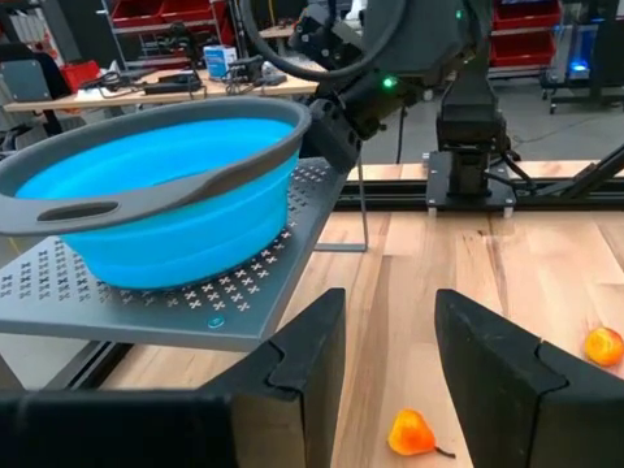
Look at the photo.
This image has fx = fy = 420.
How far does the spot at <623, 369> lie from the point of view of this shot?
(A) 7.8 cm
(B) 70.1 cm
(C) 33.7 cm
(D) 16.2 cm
C
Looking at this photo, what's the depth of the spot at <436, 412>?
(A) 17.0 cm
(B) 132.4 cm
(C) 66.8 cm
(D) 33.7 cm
D
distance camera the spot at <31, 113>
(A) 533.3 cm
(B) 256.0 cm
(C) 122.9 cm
B
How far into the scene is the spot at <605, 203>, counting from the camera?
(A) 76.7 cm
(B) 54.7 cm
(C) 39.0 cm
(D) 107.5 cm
B
